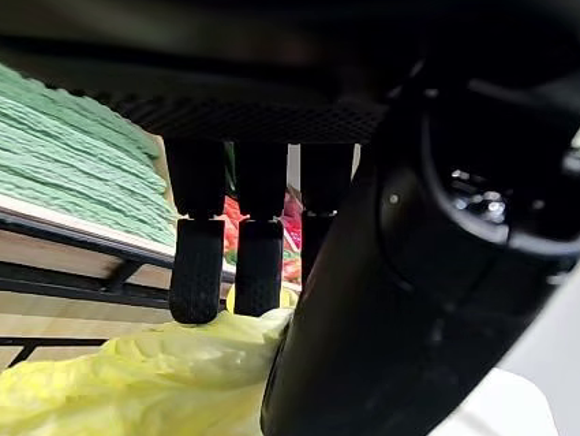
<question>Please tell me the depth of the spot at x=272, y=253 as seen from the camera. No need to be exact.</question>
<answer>0.16 m</answer>
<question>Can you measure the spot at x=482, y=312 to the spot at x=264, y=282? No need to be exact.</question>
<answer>0.10 m</answer>
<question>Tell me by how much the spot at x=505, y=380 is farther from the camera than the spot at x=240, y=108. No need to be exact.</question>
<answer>0.04 m</answer>
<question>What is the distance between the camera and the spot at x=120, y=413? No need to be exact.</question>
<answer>0.11 m</answer>
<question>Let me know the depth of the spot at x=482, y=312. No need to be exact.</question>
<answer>0.06 m</answer>
